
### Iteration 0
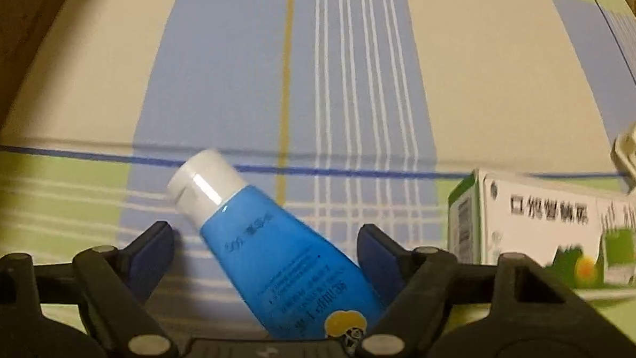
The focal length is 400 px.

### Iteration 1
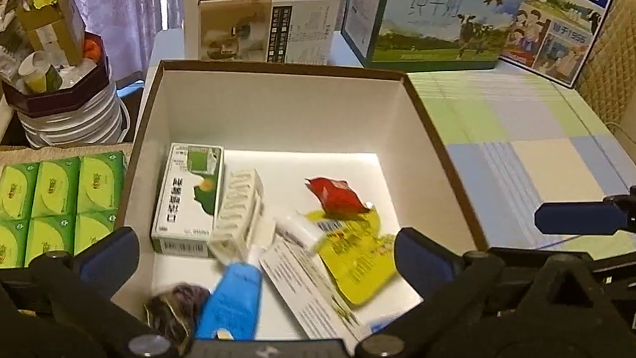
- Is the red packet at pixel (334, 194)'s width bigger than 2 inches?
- no
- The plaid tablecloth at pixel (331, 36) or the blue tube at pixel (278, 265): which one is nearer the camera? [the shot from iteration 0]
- the blue tube
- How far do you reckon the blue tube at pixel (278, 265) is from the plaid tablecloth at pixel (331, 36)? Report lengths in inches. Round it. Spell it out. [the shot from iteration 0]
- five inches
